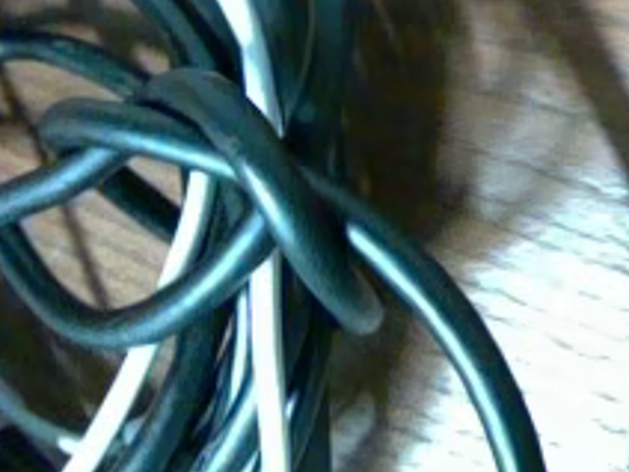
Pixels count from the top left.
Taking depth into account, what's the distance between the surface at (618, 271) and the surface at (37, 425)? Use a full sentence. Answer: Measured point to point, the surface at (618, 271) and the surface at (37, 425) are 0.084 m apart.
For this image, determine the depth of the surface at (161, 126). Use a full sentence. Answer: The picture puts the surface at (161, 126) at a depth of 0.102 m.
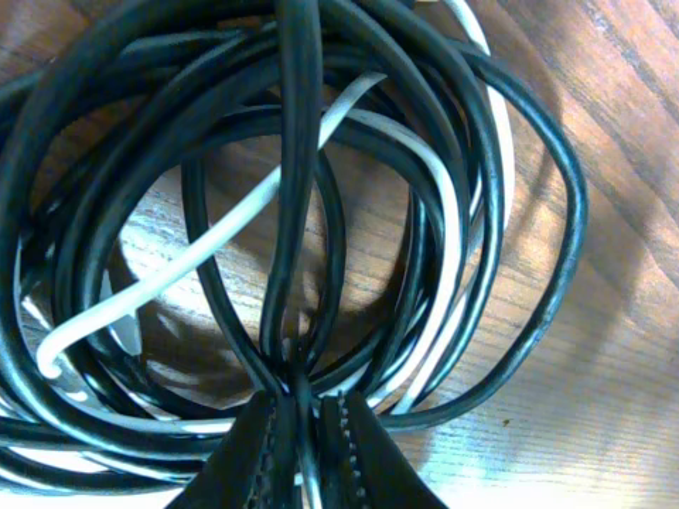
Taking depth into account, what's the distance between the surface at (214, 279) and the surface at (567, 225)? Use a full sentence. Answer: Measured point to point, the surface at (214, 279) and the surface at (567, 225) are 0.104 m apart.
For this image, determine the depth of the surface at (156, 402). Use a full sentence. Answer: The picture puts the surface at (156, 402) at a depth of 0.104 m.
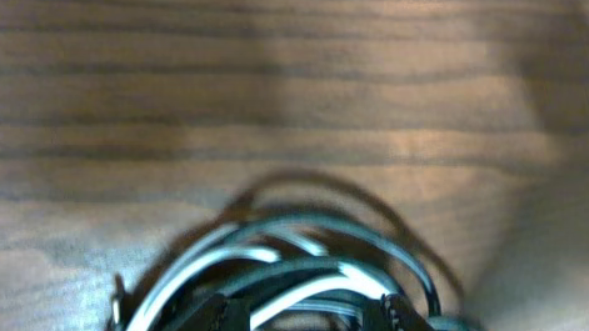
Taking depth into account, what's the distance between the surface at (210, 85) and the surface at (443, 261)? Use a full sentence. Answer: Measured point to point, the surface at (210, 85) and the surface at (443, 261) are 0.124 m apart.
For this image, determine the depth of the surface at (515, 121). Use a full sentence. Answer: The picture puts the surface at (515, 121) at a depth of 0.184 m.
